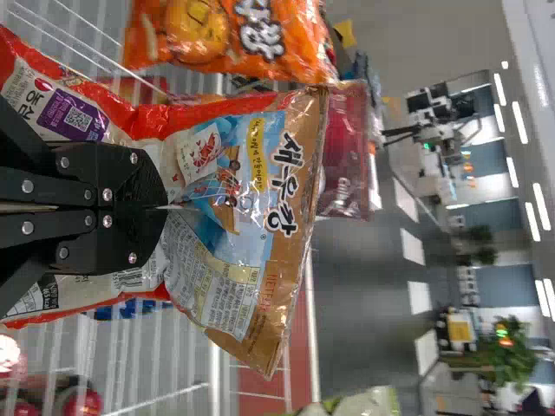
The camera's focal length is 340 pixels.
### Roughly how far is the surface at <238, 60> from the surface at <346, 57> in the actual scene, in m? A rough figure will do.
1.40 m

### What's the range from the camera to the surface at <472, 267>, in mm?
7015 mm

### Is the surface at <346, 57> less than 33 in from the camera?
No

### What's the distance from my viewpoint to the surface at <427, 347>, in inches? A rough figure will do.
206 in

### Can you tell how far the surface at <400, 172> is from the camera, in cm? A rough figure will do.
580 cm

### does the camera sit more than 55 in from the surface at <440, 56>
Yes

